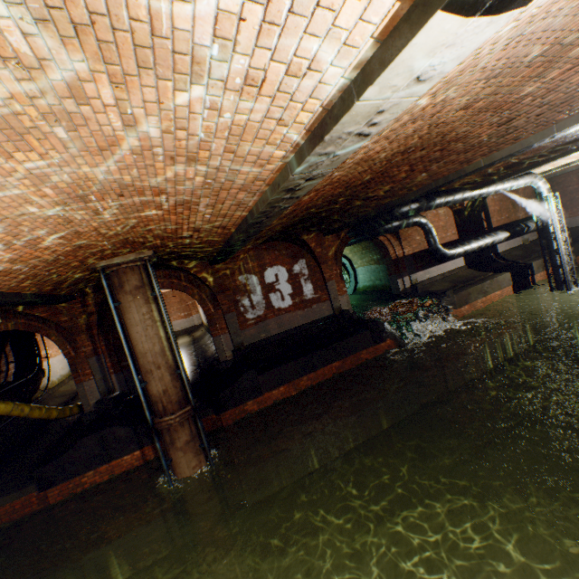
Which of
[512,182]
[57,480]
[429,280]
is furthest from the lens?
[429,280]

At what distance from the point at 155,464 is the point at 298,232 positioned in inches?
373

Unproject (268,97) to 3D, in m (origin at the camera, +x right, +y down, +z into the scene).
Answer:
(-0.15, -1.37, 2.06)

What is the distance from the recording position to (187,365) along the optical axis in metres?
15.8

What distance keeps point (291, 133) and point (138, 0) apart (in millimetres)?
1411

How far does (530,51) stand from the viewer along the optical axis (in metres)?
2.91

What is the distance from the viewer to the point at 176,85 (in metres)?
1.88

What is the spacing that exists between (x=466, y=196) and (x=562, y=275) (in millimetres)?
6843

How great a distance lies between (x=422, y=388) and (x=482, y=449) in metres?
3.03

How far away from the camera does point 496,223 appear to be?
1855 cm

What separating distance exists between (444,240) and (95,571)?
20.3 meters

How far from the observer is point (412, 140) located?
15.2 ft

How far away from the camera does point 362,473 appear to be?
35.6 feet

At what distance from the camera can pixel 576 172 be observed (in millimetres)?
19547

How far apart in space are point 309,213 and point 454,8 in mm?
7316

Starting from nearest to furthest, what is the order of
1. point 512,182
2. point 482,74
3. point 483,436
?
1. point 482,74
2. point 483,436
3. point 512,182

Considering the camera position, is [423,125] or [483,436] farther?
[483,436]

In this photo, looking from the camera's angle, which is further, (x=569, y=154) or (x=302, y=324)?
(x=302, y=324)

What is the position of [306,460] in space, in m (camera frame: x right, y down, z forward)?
(0.63, 6.46, 10.96)

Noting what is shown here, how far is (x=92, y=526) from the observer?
851cm

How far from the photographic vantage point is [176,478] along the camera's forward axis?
7.76 m

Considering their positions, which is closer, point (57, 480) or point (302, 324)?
point (57, 480)

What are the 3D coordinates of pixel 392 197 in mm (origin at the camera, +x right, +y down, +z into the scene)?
(2923, -2614, 8242)
